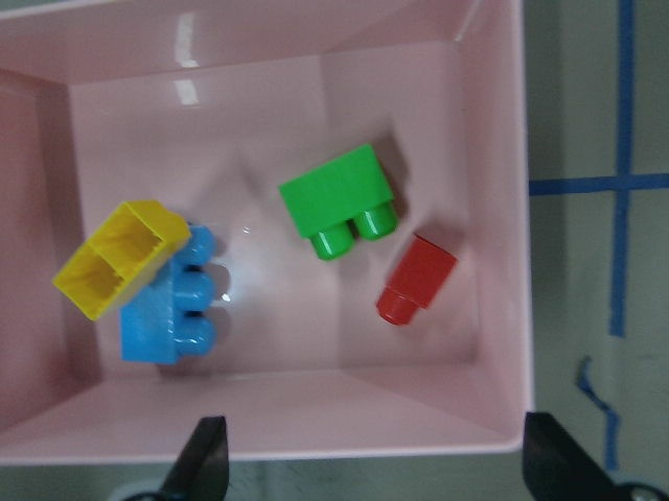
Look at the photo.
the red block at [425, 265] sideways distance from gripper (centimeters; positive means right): 4.4
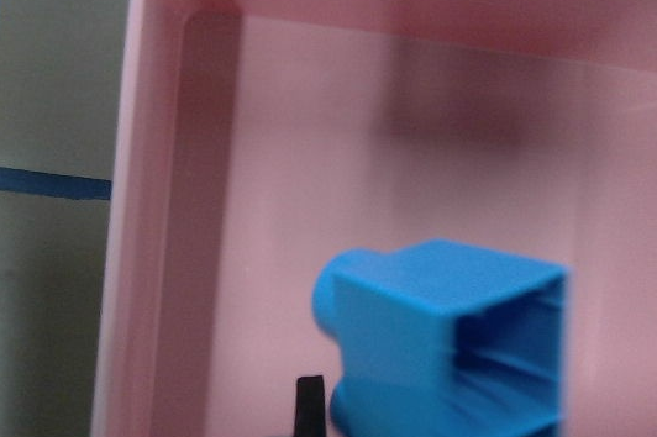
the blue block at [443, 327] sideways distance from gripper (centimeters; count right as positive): 1.4
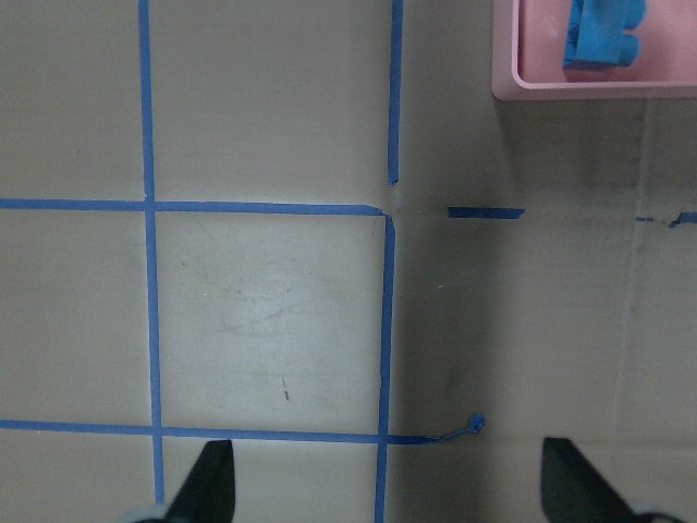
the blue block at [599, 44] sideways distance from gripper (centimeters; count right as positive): 20.0
